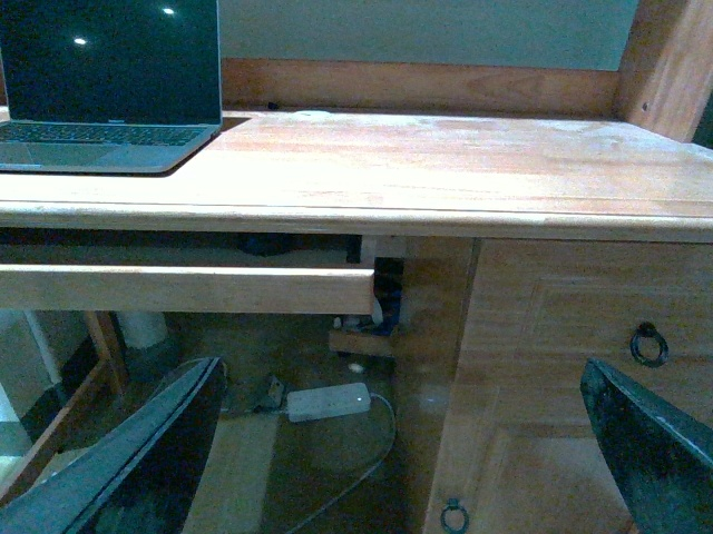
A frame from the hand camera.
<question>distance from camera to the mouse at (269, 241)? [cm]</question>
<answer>39.2 centimeters</answer>
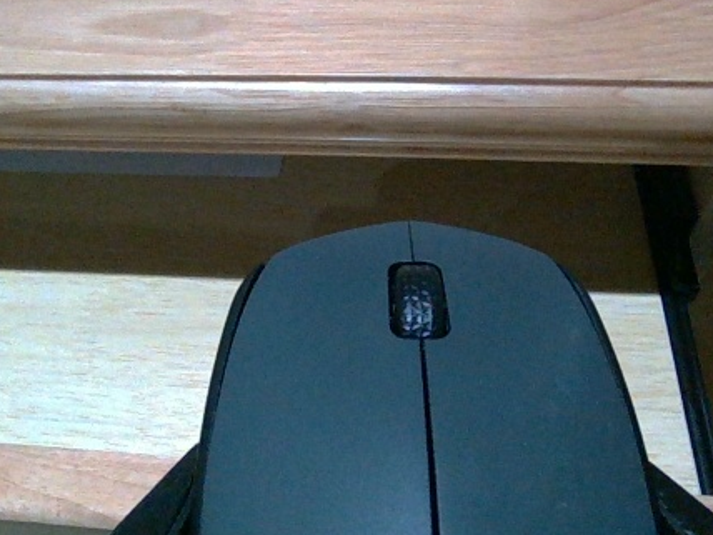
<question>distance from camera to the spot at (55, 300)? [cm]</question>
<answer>23.3 centimeters</answer>
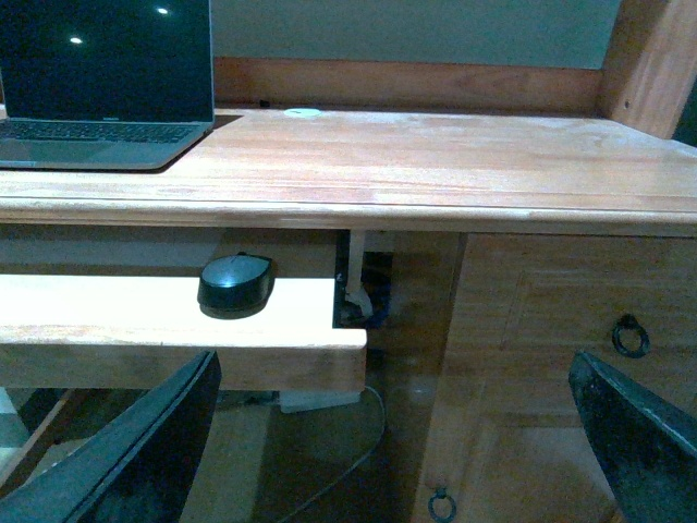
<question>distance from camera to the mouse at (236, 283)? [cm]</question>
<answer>35.9 centimeters</answer>
